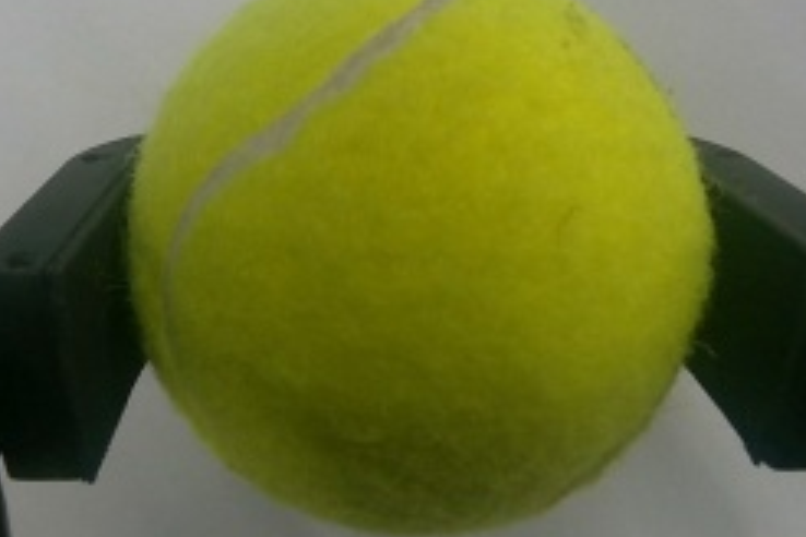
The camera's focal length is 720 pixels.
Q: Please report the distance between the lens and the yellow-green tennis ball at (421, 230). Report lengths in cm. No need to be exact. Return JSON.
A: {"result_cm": 7}
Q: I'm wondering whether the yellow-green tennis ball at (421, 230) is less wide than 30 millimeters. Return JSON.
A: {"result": false}
